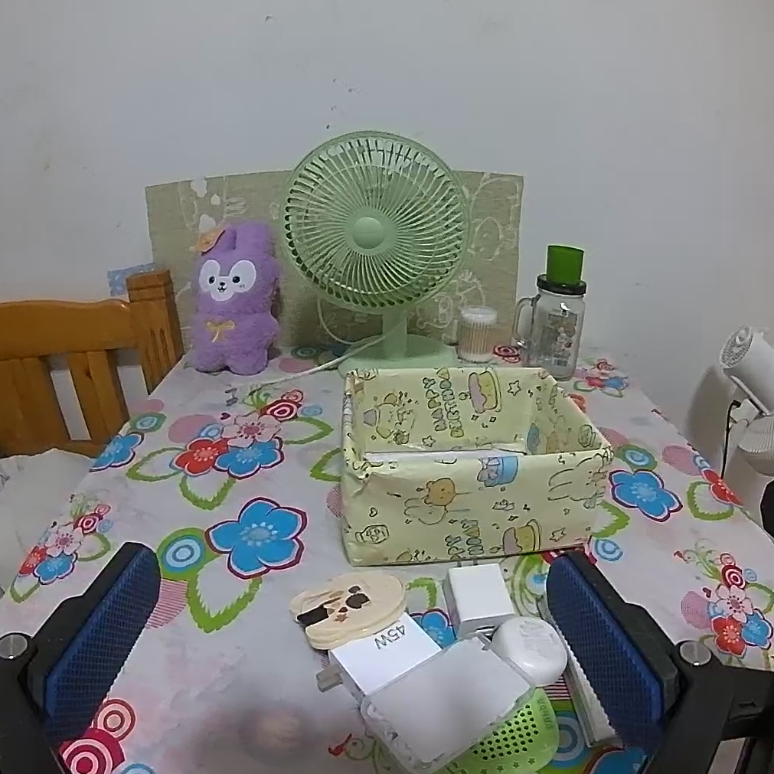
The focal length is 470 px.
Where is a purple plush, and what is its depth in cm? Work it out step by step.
Location: (236, 306)
Endpoints: (195, 294), (276, 299)
Apparent span = sqrt((276 - 195)**2 + (299 - 294)**2) = 81 px
Physical span ~ 12.0 cm
Distance = focal length * physical span / apparent span = 470 * 12.0 / 81 = 69.6 cm
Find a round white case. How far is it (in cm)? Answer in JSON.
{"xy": [531, 649], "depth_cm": 24.5}
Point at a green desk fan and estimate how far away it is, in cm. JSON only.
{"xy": [378, 245], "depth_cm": 48.5}
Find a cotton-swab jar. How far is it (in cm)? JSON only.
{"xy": [478, 333], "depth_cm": 67.7}
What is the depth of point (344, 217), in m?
0.478
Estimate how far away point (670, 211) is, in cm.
63.2
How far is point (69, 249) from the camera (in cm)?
68.9
